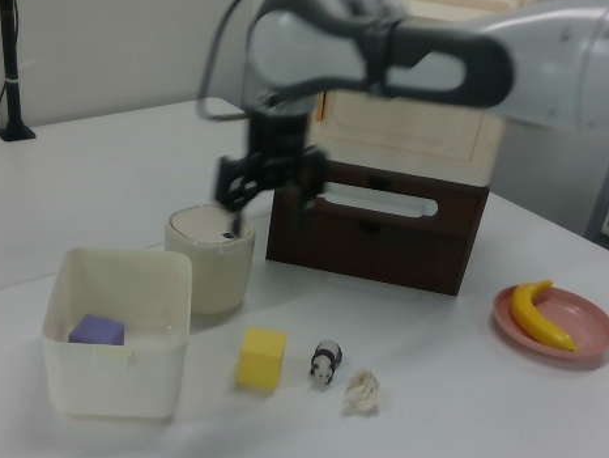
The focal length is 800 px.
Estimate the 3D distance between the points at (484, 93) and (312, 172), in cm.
37.1
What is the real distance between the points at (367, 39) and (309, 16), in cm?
6.4
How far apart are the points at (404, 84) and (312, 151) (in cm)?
30.4
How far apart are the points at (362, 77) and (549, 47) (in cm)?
15.5
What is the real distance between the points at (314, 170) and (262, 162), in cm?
8.9
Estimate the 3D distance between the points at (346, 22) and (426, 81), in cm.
9.3
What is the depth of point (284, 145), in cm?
91.7
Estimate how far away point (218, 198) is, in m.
0.96
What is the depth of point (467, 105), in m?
0.67
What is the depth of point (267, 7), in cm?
74.7
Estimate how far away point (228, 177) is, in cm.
93.4
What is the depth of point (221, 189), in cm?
96.3
